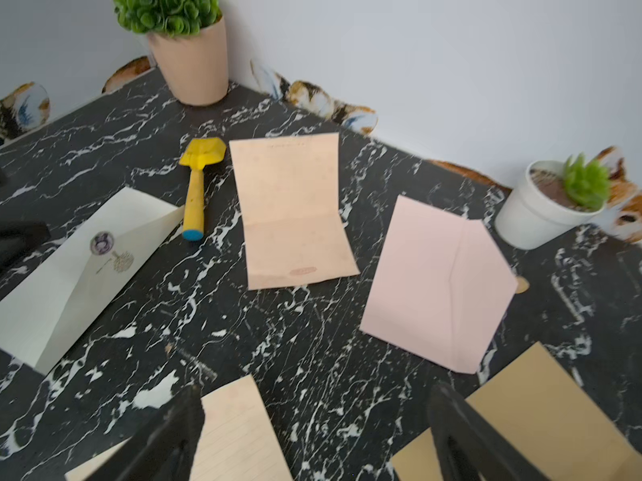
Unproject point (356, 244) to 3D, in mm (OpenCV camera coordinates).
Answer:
(47, 6, 371)

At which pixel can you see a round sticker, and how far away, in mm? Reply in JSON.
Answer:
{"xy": [104, 243], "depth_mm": 279}

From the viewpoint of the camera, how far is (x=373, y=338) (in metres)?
0.304

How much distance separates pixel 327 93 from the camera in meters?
0.528

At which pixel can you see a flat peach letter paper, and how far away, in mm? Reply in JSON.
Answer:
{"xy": [235, 433], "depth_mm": 211}

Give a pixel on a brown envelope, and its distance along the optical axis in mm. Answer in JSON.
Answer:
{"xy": [527, 420], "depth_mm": 273}

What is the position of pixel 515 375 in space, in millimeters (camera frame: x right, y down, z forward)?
(211, 137, 295)

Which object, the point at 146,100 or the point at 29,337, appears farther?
the point at 146,100

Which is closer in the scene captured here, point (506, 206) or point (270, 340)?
point (270, 340)

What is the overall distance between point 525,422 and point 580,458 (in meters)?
0.050

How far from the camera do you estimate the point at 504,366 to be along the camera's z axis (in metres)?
0.300

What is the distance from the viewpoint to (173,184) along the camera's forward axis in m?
0.402

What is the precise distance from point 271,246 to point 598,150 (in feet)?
1.565

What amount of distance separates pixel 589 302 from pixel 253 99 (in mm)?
615

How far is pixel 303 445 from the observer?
24.6cm

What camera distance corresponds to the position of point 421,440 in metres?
0.256

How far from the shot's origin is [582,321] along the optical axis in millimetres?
337

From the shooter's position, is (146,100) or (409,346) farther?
(146,100)

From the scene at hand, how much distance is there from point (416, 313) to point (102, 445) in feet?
1.086

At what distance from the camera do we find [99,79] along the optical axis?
0.556m
